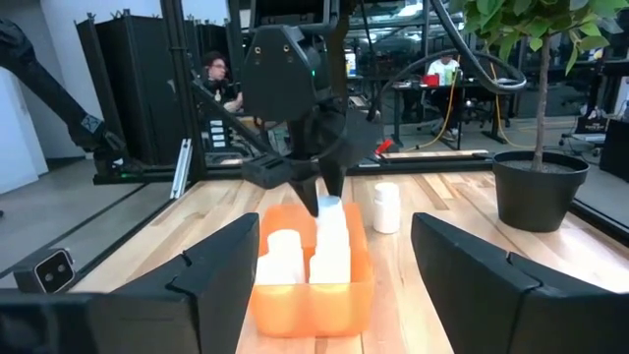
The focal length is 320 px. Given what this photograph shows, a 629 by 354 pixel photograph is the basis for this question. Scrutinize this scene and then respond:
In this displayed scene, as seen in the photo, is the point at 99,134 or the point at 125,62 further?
the point at 125,62

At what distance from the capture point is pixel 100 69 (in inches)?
137.98

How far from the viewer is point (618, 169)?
2.788 meters

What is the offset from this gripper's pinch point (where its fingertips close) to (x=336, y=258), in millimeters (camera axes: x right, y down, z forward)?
(14, 62, 210)

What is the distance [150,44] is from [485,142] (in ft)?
12.423

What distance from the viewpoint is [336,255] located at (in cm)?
32.2

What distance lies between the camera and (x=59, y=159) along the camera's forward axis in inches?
166.74

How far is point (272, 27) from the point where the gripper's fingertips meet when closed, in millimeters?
195

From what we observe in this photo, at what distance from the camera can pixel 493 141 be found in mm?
3501

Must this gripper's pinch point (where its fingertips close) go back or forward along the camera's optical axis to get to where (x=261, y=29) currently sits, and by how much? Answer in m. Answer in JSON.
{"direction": "forward", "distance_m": 0.137}

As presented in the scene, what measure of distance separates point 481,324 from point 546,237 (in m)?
0.486

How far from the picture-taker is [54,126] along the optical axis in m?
4.116

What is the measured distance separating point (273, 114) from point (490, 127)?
4.355 metres

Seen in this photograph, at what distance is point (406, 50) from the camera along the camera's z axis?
12.863 feet

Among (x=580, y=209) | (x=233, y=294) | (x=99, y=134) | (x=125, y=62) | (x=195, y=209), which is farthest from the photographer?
(x=125, y=62)

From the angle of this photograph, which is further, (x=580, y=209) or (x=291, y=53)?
(x=580, y=209)

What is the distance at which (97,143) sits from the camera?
78.5cm

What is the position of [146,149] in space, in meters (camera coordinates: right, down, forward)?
(-1.890, -0.316, 3.631)

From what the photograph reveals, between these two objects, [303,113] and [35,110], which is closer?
[303,113]

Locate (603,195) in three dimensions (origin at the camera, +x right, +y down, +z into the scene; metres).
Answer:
(2.301, 0.139, 2.493)

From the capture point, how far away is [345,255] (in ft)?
1.078

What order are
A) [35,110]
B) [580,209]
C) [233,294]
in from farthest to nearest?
[35,110] → [580,209] → [233,294]

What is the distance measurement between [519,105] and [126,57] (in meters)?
4.806

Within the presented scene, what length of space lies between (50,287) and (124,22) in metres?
3.816

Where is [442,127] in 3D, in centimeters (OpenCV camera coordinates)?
(143.7, -55.4, 351.2)

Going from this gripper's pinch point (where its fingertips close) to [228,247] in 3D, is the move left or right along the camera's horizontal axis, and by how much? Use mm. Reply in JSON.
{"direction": "left", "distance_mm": 31}

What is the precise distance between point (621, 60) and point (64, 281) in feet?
15.089
